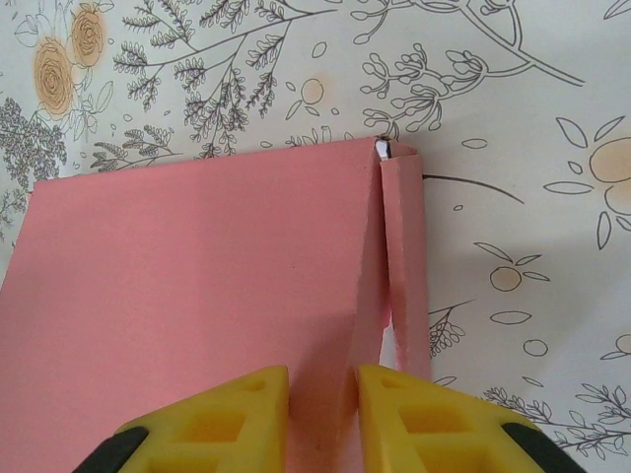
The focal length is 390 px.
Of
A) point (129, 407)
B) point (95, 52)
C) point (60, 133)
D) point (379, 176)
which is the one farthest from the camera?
point (60, 133)

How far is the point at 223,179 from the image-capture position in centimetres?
12.7

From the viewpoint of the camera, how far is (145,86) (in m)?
0.179

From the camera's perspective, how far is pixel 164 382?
0.121 m

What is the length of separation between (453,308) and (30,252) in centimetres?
18.9

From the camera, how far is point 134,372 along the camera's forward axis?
12.8cm

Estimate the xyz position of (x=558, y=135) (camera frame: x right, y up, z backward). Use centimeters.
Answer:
(6.4, 2.7, -10.2)

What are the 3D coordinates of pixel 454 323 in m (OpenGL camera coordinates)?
(0.045, -0.029, -0.127)

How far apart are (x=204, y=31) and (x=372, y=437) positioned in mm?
158

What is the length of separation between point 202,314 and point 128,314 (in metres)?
0.037

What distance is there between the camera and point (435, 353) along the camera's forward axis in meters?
0.132

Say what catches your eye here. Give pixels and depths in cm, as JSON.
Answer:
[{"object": "box", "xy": [197, 276], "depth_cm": 12.2}]

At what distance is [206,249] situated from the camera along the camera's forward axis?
4.82 inches

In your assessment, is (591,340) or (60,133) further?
(60,133)

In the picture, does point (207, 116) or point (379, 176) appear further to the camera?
point (207, 116)

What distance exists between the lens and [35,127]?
9.31 inches

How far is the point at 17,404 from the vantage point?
0.160 metres

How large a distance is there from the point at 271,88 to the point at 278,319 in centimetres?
8.9
